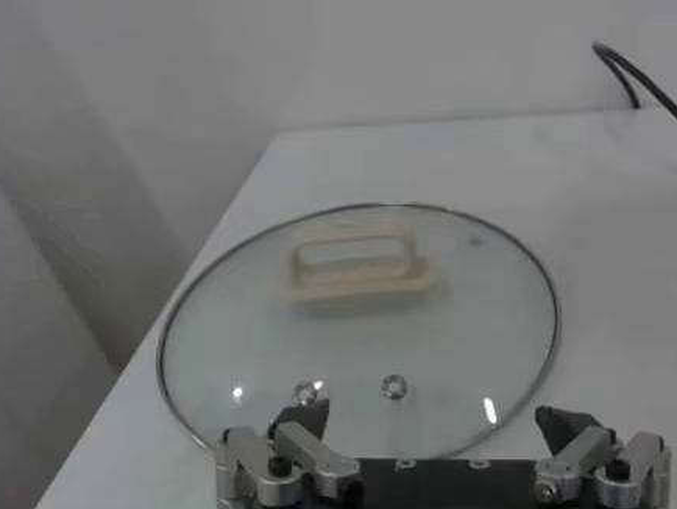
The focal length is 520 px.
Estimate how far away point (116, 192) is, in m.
0.712
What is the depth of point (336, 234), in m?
0.335
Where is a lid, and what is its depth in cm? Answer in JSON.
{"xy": [381, 308], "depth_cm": 36.3}
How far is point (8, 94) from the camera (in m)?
0.623
